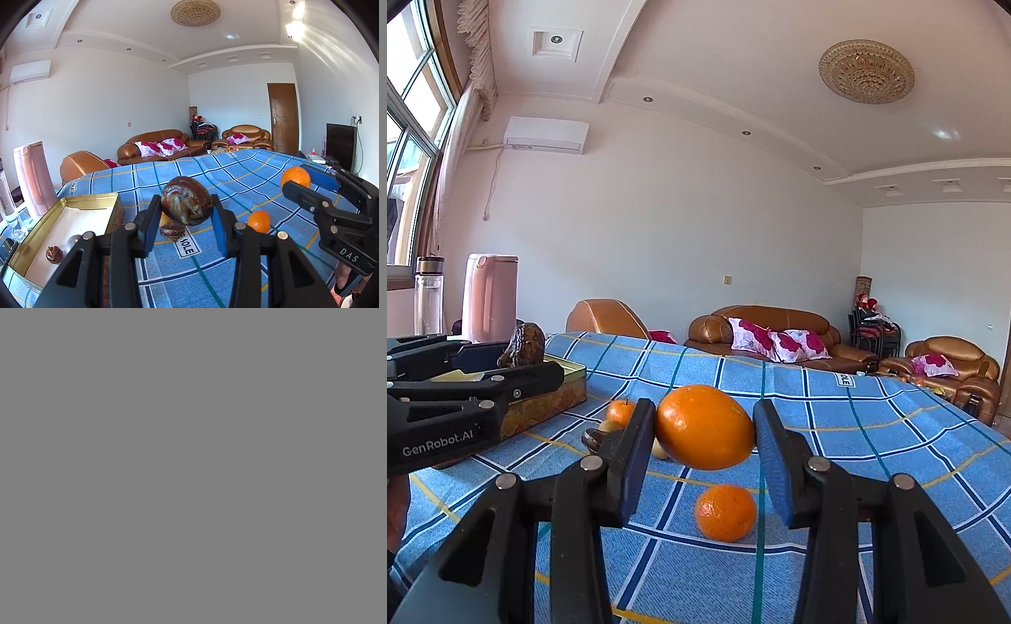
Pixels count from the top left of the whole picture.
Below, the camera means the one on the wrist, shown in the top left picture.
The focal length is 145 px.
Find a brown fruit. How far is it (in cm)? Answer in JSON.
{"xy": [186, 203], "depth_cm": 9.6}
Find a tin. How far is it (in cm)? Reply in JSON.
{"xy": [70, 201], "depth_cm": 29.8}
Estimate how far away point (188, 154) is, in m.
2.889
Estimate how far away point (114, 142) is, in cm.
255.9
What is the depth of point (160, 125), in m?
3.550
